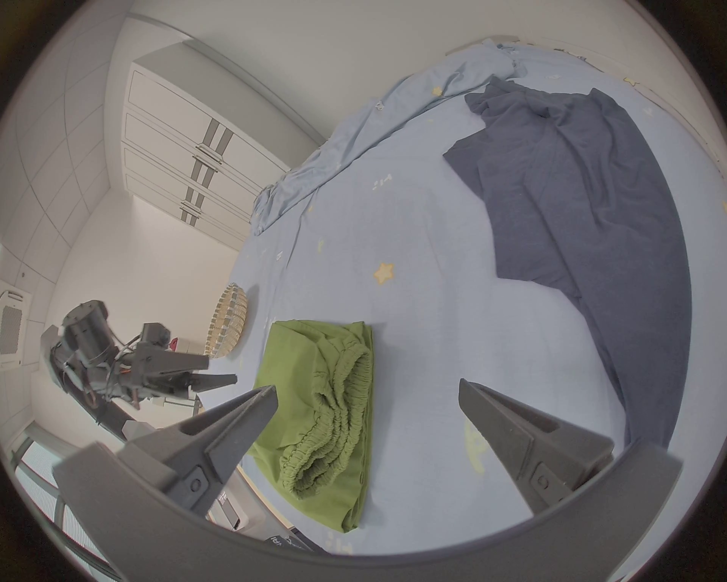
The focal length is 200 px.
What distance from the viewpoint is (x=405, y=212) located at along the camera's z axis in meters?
0.310

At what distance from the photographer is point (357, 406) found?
20.4 centimetres

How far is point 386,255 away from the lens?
299 mm

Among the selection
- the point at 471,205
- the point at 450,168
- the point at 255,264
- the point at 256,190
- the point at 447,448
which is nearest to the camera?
the point at 447,448

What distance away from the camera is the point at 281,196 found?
840mm

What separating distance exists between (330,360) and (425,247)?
0.193 metres

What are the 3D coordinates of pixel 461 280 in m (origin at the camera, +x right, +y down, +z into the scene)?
(0.112, -0.013, 0.207)

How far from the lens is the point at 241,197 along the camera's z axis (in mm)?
1423

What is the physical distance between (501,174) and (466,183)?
0.187 ft

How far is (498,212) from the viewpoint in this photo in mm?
195

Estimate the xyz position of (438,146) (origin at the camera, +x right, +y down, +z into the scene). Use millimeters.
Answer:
(154, -293, 326)

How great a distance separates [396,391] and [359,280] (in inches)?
6.97

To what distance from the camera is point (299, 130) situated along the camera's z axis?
4.230 feet

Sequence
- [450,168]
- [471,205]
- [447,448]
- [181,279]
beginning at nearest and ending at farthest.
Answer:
1. [447,448]
2. [471,205]
3. [450,168]
4. [181,279]

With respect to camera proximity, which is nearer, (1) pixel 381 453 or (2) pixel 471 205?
(1) pixel 381 453

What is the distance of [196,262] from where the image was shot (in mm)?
2192

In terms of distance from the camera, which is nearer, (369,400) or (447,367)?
(447,367)

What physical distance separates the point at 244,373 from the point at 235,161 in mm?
1448

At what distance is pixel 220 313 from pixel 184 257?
240.9cm

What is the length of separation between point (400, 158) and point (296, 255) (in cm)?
36.4

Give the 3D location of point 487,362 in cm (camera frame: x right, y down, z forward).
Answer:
(11.6, 6.6, 15.7)

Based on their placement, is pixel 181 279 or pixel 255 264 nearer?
pixel 255 264

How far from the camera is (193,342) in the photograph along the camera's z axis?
97.20 inches
